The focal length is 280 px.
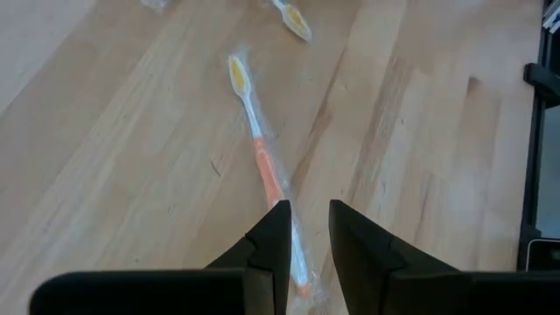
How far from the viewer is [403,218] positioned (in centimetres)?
23.9

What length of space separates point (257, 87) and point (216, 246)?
12.5 centimetres

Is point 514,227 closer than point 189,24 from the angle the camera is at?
No

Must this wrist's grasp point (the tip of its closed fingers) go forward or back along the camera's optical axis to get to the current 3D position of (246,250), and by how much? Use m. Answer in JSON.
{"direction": "back", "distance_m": 0.042}

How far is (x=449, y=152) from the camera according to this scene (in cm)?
27.0

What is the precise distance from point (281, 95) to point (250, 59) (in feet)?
0.126

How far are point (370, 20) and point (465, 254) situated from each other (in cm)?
23.6

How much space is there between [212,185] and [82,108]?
10.0cm

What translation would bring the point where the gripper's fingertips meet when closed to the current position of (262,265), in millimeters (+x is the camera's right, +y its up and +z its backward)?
(-14, -3, 50)

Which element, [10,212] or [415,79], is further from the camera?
[415,79]

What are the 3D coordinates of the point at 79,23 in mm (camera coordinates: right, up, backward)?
(-144, 97, -199)

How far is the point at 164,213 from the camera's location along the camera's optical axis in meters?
0.187

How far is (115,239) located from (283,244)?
0.149m

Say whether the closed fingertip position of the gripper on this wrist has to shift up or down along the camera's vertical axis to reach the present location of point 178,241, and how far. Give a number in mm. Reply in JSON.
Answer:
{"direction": "down", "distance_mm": 35}

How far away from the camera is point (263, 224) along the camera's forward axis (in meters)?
0.082

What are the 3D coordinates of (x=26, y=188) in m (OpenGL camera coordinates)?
(-0.154, -0.017, -0.169)

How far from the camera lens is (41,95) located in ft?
0.598

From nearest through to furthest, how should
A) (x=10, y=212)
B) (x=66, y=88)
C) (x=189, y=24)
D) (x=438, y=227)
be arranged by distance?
1. (x=10, y=212)
2. (x=66, y=88)
3. (x=189, y=24)
4. (x=438, y=227)

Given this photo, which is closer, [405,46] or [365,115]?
[365,115]

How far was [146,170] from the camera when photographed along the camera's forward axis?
0.190 meters

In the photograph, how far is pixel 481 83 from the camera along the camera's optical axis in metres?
0.306

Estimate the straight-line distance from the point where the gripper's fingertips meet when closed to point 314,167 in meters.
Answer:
0.118

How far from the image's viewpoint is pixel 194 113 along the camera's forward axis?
0.208m

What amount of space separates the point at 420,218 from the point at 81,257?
25.2 cm

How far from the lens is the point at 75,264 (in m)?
0.167

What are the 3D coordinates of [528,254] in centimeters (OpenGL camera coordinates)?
(22.6, -8.6, -25.8)

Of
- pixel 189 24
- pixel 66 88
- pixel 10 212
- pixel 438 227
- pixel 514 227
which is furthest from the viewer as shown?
pixel 514 227
